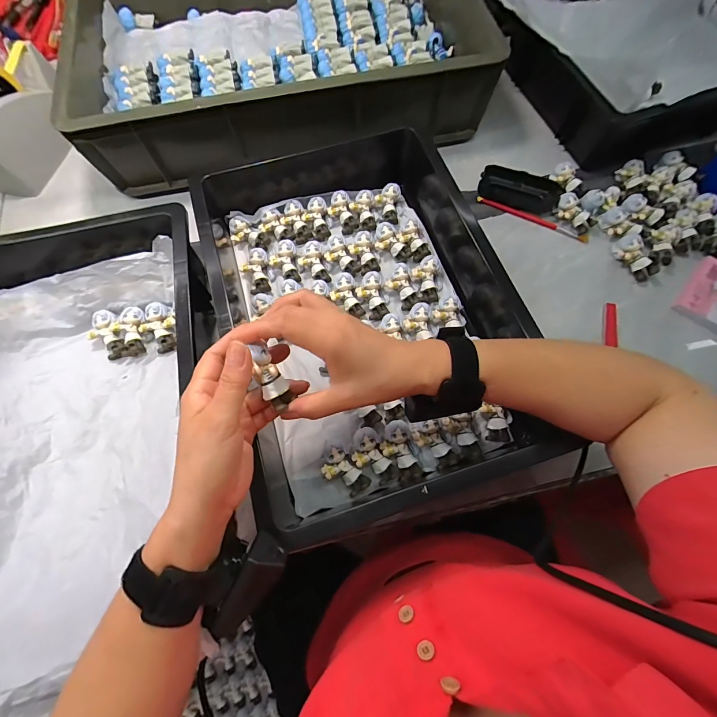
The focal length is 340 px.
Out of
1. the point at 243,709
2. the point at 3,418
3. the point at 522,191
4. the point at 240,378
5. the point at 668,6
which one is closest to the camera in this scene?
the point at 240,378

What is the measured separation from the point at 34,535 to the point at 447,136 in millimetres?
722

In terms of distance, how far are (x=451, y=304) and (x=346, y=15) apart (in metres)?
0.531

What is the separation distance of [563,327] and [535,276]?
81 mm

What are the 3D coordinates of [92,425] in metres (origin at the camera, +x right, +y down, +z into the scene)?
(-0.295, 0.074, 0.376)

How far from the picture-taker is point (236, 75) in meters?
0.527

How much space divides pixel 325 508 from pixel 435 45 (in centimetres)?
69.0

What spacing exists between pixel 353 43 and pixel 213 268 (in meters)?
0.465

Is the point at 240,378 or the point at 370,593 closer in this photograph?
the point at 240,378

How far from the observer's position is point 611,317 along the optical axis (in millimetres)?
412

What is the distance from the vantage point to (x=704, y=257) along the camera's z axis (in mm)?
395

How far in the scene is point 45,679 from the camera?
0.240 m

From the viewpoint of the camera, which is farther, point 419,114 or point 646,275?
point 419,114

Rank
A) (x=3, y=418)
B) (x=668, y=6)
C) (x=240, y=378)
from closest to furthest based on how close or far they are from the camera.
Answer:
(x=240, y=378) → (x=3, y=418) → (x=668, y=6)

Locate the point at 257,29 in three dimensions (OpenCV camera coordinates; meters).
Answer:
(-0.169, -0.551, 0.568)

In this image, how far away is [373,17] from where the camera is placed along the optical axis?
55.3 centimetres

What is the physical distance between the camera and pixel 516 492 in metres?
0.369

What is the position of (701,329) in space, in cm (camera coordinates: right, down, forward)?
(38.4, -3.2, 38.1)

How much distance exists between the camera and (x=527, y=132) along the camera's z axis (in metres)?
0.518

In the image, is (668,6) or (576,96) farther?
(668,6)

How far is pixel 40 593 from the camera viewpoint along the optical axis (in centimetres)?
28.9

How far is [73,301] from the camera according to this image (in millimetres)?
404

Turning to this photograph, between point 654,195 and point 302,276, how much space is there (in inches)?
18.48
